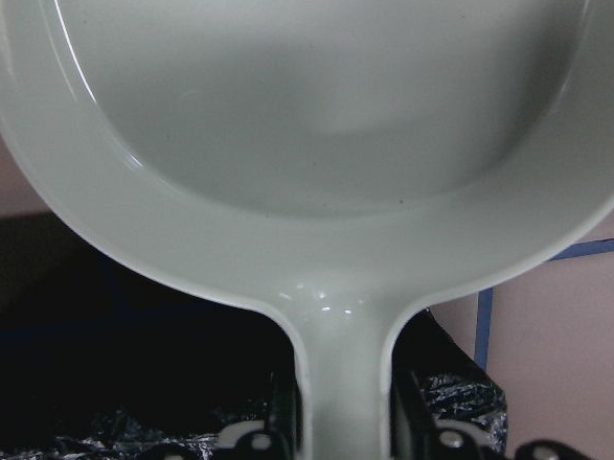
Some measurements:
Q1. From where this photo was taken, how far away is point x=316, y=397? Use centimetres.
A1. about 14.3 centimetres

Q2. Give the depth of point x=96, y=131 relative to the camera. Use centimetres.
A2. about 18.0 centimetres

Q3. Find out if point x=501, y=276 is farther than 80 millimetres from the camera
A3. yes

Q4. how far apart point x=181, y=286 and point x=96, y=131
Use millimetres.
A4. about 73 millimetres

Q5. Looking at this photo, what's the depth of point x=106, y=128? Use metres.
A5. about 0.184 metres

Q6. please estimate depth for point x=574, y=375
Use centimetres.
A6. about 36.2 centimetres

